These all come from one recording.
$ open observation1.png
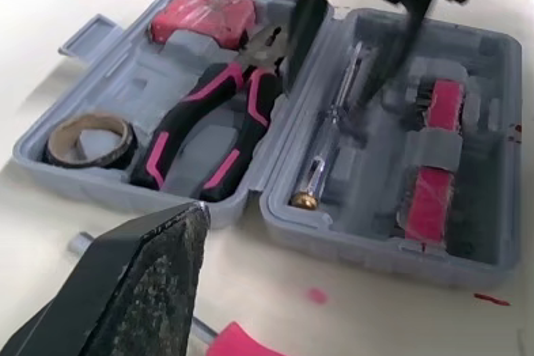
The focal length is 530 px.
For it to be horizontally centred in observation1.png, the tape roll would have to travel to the right.
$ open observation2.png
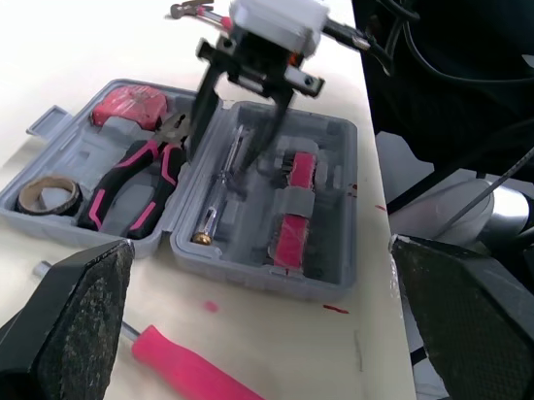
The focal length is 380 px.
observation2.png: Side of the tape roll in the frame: left.
